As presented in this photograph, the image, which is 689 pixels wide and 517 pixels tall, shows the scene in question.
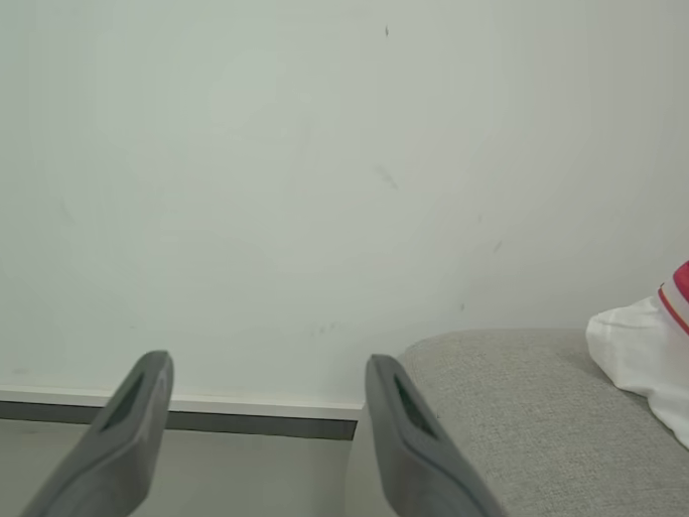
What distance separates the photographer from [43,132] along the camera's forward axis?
1.957 ft

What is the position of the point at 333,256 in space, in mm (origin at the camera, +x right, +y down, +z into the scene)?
(-16, -2, 679)

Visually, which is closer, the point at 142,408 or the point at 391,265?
the point at 142,408

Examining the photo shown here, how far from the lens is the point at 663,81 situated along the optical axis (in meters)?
0.629

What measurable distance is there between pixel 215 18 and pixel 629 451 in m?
0.570

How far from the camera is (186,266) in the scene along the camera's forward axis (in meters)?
0.669

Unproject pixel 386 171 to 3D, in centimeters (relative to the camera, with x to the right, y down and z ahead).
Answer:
(4.9, -10.6, 64.6)

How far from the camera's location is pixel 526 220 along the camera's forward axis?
0.679m

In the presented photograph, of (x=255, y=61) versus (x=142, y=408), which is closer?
(x=142, y=408)

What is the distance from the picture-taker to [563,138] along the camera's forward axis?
2.119 ft

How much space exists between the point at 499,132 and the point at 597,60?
0.406ft

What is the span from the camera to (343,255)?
0.679 metres

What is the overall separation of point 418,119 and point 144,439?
0.593 m

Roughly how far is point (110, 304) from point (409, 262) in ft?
1.420

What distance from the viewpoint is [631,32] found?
0.610 metres

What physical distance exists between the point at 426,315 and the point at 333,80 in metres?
0.335

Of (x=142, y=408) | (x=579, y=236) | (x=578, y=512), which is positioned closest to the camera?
(x=142, y=408)

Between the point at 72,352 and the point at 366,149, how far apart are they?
1.731 feet

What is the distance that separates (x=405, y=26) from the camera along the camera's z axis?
59.3 cm

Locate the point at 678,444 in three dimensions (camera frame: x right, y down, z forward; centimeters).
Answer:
(20.2, 11.2, 30.4)

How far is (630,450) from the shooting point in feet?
0.988

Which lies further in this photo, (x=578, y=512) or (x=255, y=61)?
(x=255, y=61)

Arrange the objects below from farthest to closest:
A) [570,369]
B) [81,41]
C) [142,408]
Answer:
[81,41] > [570,369] > [142,408]
